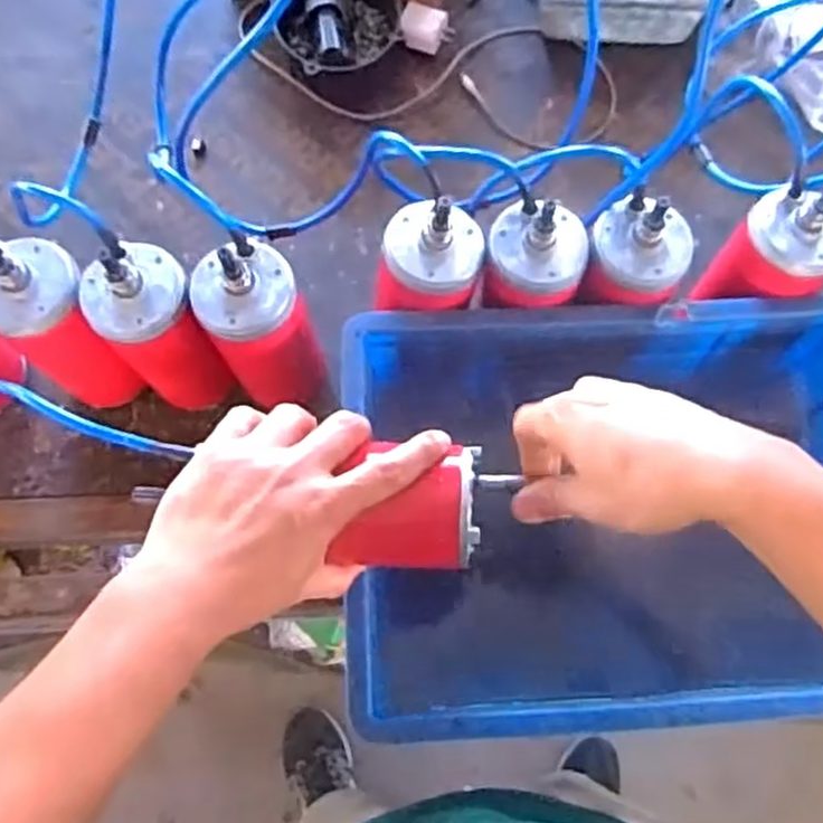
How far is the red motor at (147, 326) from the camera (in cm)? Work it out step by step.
Edges: (98, 258), (232, 395)
Actual size ≈ 14.8 cm
Size in pixels = √((232 − 98)² + (395 − 258)²) = 192 px
Focal length ≈ 790 px
Depth = focal length × actual size / size in pixels = 790 × 14.8 / 192 = 60.9 cm
